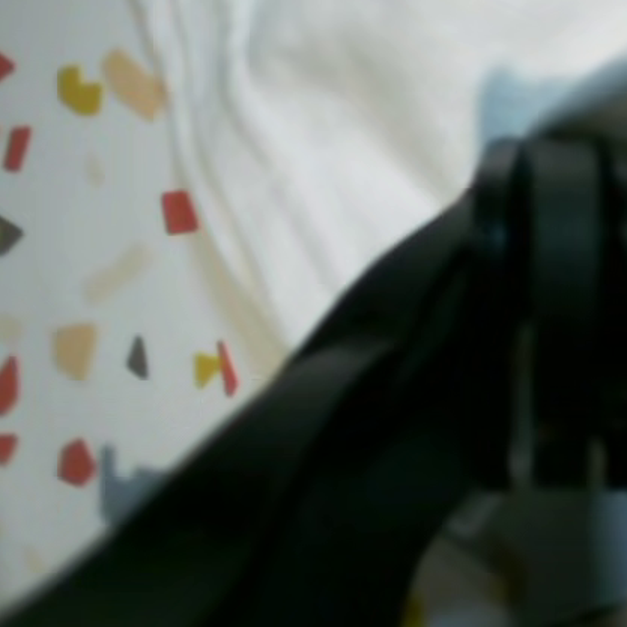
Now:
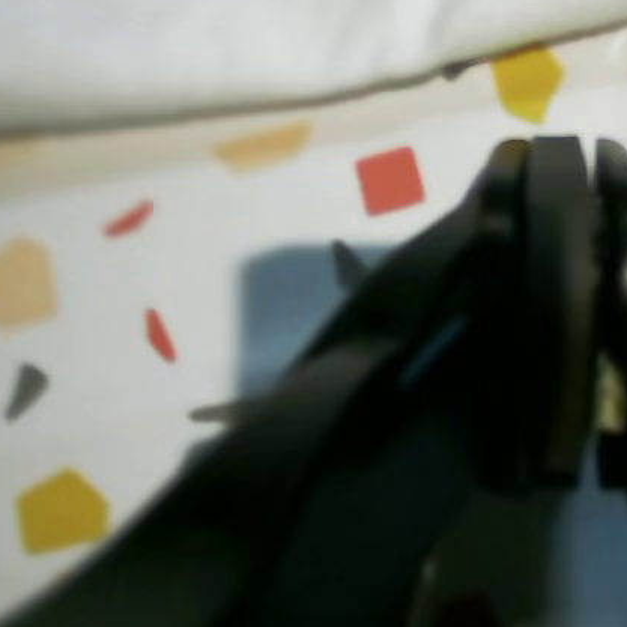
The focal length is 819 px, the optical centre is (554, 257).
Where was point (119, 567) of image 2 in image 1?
on the gripper
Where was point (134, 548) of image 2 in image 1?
on the gripper
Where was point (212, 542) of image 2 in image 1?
on the gripper
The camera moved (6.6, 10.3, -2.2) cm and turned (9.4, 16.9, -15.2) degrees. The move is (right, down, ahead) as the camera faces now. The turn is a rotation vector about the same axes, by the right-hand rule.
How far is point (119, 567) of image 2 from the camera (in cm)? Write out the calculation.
Same point in image 1: it moves with the camera, so can't triangulate
Depth by eye ≈ 5.7 cm
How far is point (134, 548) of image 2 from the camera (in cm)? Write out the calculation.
Same point in image 1: it moves with the camera, so can't triangulate
Depth by eye ≈ 5.8 cm
